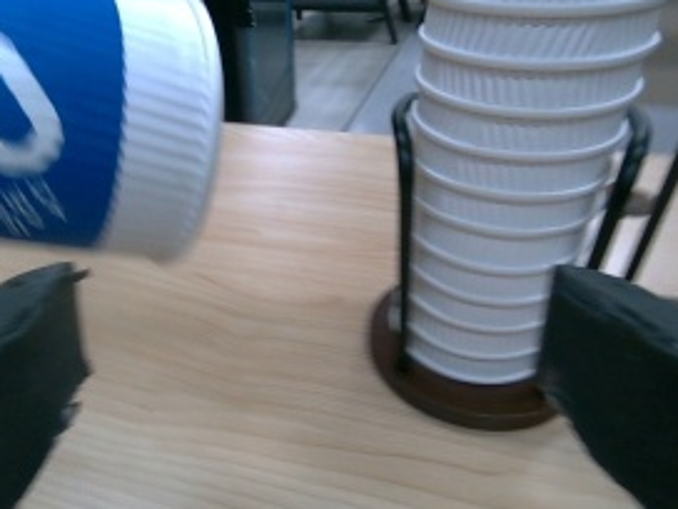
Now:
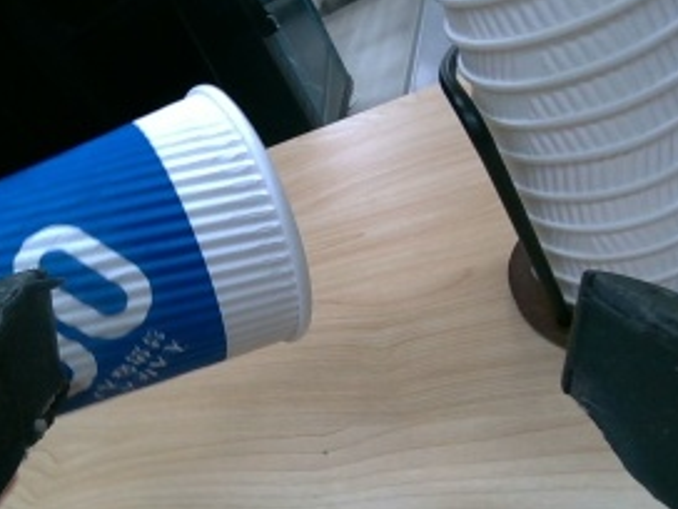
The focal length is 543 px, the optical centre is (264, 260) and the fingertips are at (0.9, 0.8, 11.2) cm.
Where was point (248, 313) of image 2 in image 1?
[140, 210]
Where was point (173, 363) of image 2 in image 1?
[50, 230]
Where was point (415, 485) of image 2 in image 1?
[219, 462]
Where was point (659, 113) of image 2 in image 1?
[544, 217]
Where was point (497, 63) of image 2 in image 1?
[445, 118]
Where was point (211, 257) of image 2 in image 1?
[130, 141]
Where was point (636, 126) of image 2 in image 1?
[524, 220]
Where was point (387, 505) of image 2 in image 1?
[186, 472]
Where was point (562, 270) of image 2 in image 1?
[417, 321]
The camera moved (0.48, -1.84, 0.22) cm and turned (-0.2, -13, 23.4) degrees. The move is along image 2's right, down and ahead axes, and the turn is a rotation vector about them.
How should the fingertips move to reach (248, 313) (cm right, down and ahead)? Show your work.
Match in image 1: (140, 210)
Lens distortion: small
Without the rotation = (140, 210) rotated by (0.2, 13, -23.4) degrees = (252, 237)
Shift in y = 237 - 313 = -76 px
Pixels from centre = 237 - 260 = -23 px
Depth = (focal length * move down - pixels from centre * move ahead) / shift = (543 * (-1.84) - (-23) * 0.22) / (-76) = (-999.12 - (-5.06)) / (-76) = -994.06 / (-76) = 13.1 cm
Right of the camera = (x - centre x) * depth / focal length = (248 - 264) * 13.1 / 543 = -0.4 cm
Down from the camera = (y - centre y) * depth / focal length = (313 - 260) * 13.1 / 543 = 1.3 cm
From the fingertips = (right, down, depth) - fingertips = (-0.4, 1.3, 13.1) - (0.9, 0.8, 11.2) = (-1.3, 0.5, 1.9) cm
Would closing now pinch that exact spot? no
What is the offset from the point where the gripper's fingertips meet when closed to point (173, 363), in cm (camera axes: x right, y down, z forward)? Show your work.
Match in image 1: (50, 230)
Lens distortion: small
Without the rotation = (50, 230) rotated by (0.2, 13, -23.4) degrees = (185, 288)
Shift in y = 288 - 363 = -75 px
Pixels from centre = 288 - 260 = 28 px
Depth = (focal length * move down - pixels from centre * move ahead) / shift = (543 * (-1.84) - 28 * 0.22) / (-75) = (-999.12 - 6.16) / (-75) = -1005.28 / (-75) = 13.4 cm
Right of the camera = (x - centre x) * depth / focal length = (173 - 264) * 13.4 / 543 = -2.2 cm
Down from the camera = (y - centre y) * depth / focal length = (363 - 260) * 13.4 / 543 = 2.5 cm
From the fingertips = (right, down, depth) - fingertips = (-2.2, 2.5, 13.4) - (0.9, 0.8, 11.2) = (-3.1, 1.7, 2.2) cm
Would closing now pinch that exact spot? no
